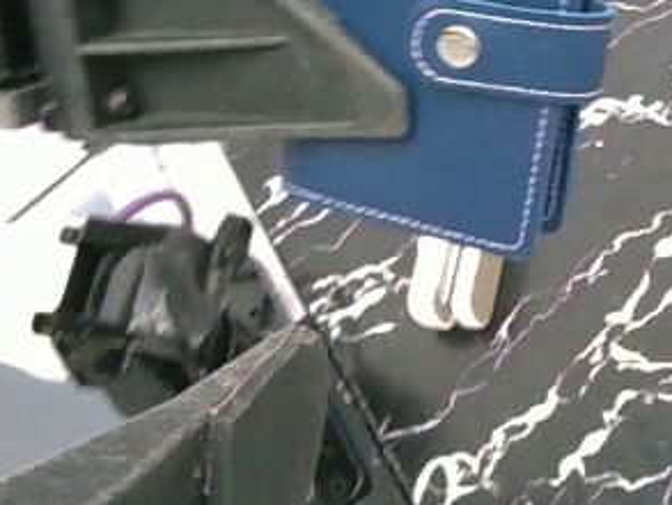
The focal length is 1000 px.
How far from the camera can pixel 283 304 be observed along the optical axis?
0.629m

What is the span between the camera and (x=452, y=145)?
241 millimetres

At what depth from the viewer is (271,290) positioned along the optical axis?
2.082ft

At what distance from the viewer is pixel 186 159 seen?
2.483 ft

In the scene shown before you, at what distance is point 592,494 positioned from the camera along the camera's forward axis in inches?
17.86

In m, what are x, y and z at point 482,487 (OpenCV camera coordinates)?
(0.073, 0.116, 0.490)

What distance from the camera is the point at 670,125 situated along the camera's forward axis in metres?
0.527

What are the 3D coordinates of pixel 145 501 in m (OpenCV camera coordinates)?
(-0.015, 0.020, 0.087)

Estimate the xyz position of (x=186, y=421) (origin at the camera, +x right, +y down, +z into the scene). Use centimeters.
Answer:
(-1.5, 1.7, 10.8)

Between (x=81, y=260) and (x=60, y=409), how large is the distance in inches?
8.77

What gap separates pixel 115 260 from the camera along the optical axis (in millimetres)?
504

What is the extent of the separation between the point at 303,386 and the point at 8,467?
0.608 m

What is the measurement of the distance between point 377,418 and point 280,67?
1.083 feet

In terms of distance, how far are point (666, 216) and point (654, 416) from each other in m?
0.110

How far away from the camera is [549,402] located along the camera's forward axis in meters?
0.491

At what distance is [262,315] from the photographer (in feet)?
2.022

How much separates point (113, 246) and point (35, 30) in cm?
26.2
